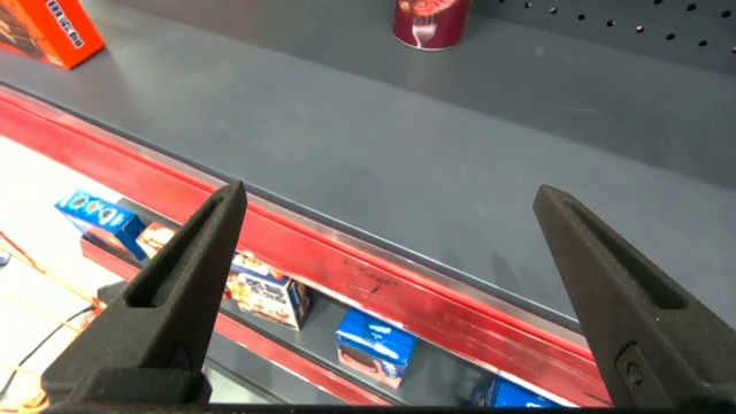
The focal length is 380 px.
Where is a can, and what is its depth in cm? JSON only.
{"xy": [430, 21], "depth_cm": 32.8}
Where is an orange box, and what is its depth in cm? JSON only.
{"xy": [50, 33], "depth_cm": 27.7}
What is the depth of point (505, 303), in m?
0.205
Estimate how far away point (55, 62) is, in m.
0.291
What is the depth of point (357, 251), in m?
0.219
